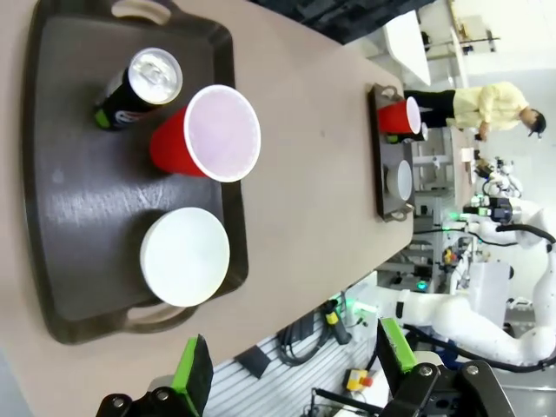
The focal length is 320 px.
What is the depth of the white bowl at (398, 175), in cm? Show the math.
True size ≈ 11.0 cm
Edge pixels: (400, 162), (400, 198)
Apparent size = 198 - 162 = 36 px
Distance = focal length · true size / apparent size = 320 · 11.0 / 36 = 97.8 cm
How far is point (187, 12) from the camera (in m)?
0.389
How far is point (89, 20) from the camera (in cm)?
27.9
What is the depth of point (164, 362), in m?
0.408
